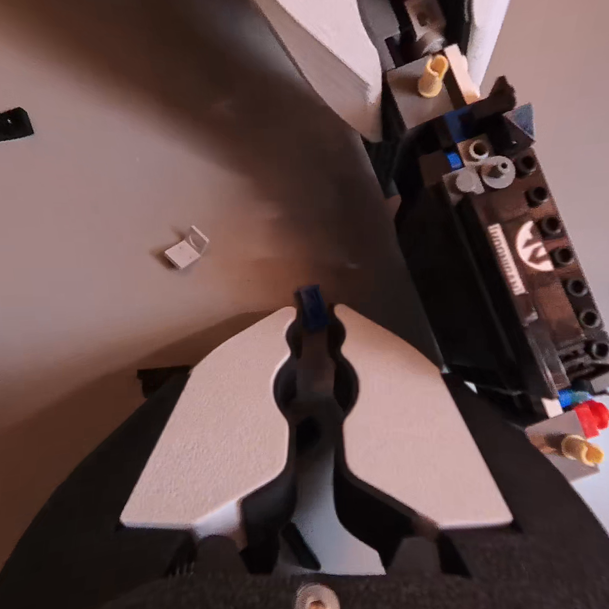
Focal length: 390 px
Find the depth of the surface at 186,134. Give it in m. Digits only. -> 0.152
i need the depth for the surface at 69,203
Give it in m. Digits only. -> 0.139
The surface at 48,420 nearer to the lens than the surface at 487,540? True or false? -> false
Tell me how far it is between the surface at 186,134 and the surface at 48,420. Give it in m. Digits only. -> 0.110
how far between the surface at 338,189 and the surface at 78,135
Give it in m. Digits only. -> 0.095
